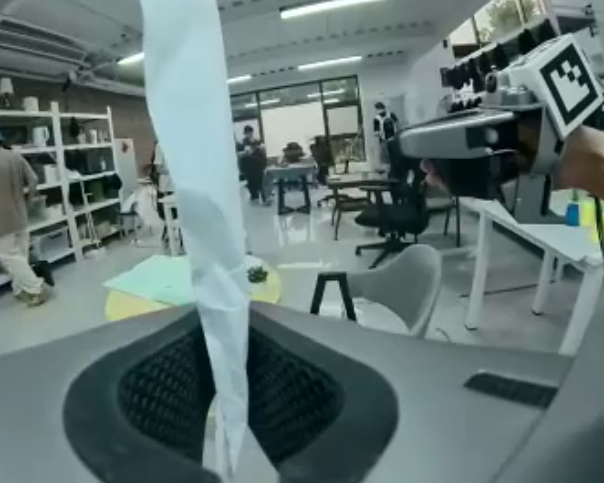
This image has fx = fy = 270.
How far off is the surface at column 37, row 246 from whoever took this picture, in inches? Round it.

Approximately 80 in.

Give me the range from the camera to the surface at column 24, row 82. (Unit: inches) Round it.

Approximately 74 in.

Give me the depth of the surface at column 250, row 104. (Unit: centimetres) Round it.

Approximately 487 cm.

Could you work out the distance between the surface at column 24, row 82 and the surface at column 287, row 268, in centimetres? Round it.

Approximately 395 cm.

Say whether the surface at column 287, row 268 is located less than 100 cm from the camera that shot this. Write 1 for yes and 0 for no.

0

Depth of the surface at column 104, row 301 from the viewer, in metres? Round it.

Approximately 1.99 m.

